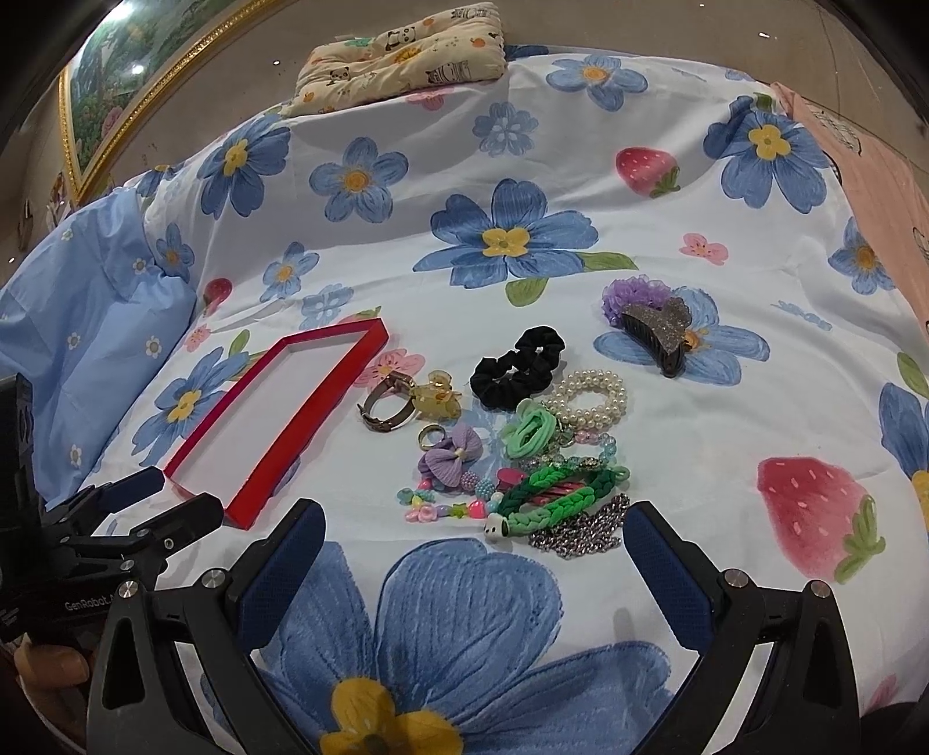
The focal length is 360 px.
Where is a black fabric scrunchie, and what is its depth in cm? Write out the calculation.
Pixel: (540, 347)
Edges: (478, 398), (562, 339)
Size in pixels = sqrt((562 - 478)**2 + (398 - 339)**2) = 103 px
Physical size ~ 8.9 cm
Depth = focal length * physical size / size in pixels = 360 * 8.9 / 103 = 31.1 cm
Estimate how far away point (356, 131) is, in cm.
47.8
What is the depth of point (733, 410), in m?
0.222
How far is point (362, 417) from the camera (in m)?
0.326
